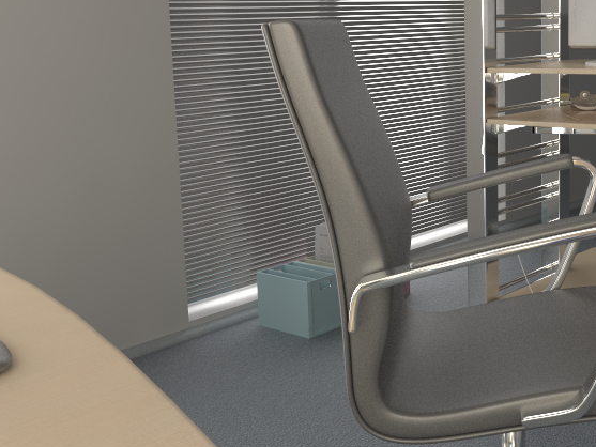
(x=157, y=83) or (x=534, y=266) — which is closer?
(x=157, y=83)

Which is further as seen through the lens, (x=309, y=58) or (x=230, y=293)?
(x=230, y=293)

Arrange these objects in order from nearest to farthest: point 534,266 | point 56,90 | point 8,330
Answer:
point 8,330 → point 56,90 → point 534,266

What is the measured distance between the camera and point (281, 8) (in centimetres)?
352

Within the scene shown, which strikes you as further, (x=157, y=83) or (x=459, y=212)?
(x=459, y=212)

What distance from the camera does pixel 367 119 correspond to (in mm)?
1565

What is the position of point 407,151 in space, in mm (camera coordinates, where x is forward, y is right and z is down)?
(4148, 481, -318)

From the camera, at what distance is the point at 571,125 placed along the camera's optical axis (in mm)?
2700

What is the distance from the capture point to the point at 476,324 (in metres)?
1.66

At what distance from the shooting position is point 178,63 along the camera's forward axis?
321 cm

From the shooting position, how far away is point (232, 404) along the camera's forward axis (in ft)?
8.82

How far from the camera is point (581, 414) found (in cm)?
125

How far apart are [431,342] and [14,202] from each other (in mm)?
1566

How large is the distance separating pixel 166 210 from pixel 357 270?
193cm

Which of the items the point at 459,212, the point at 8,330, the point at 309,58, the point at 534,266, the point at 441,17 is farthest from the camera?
the point at 459,212

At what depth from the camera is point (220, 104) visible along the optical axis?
3358 mm

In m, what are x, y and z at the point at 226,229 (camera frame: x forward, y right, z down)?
(3.45, -0.26, 0.02)

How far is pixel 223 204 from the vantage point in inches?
135

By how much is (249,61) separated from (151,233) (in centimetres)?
75

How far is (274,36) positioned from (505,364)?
61 cm

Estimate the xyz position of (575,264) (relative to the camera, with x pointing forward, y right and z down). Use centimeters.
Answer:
(344, 102, 15)

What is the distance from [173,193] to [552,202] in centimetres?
132

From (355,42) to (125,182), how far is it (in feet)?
4.17
